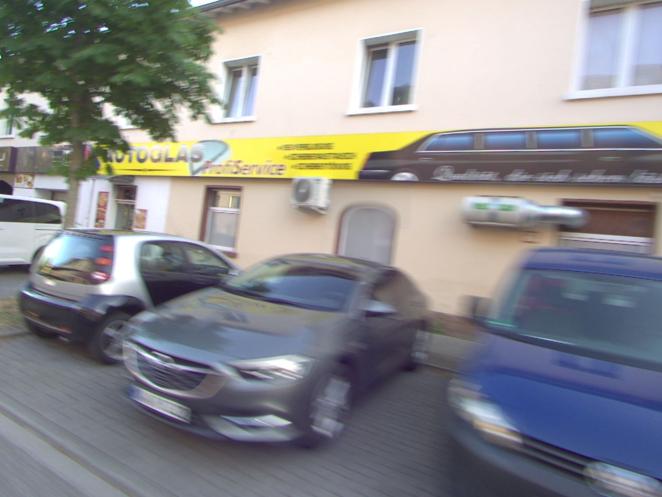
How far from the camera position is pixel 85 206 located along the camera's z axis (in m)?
14.3

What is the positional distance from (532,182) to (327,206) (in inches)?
164

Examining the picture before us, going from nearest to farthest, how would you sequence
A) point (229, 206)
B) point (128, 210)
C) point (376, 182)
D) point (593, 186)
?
point (593, 186) < point (376, 182) < point (229, 206) < point (128, 210)

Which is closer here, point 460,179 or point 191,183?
point 460,179

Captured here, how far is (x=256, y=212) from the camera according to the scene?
10.8 meters

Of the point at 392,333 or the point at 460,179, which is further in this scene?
the point at 460,179

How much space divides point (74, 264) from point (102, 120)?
89.3 inches

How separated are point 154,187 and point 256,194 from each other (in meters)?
4.11

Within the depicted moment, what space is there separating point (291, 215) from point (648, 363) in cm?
836

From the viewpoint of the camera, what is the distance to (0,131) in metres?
17.8

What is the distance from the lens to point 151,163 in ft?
41.2

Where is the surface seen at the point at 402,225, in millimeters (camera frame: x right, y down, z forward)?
(1527, -467, 8923)

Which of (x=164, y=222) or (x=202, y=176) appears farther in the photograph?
(x=164, y=222)

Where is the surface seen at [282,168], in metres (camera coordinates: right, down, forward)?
(-1.24, -1.94, 10.25)

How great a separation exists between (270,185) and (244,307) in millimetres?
7348

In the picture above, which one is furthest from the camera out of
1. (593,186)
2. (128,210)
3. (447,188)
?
(128,210)

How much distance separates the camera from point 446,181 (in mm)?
8388

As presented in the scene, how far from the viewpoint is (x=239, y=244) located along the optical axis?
10910 mm

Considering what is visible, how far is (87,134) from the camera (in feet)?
19.4

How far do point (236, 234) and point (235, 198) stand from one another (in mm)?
1007

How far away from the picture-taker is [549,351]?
265cm

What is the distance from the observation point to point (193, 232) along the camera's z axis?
11739mm

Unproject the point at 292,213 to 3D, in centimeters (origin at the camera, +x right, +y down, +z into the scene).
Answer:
(-99, -85, 1023)
